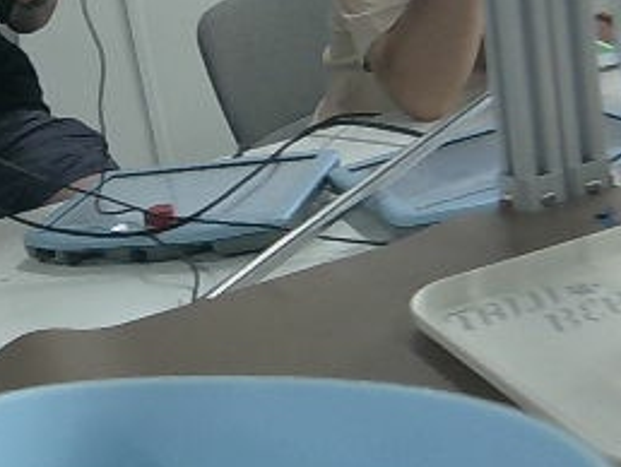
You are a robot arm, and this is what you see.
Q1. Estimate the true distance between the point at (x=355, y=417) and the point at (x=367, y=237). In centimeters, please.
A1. 84.4

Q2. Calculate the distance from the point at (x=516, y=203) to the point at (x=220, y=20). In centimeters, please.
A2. 115.3

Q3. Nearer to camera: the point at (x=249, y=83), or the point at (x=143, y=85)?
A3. point at (x=249, y=83)

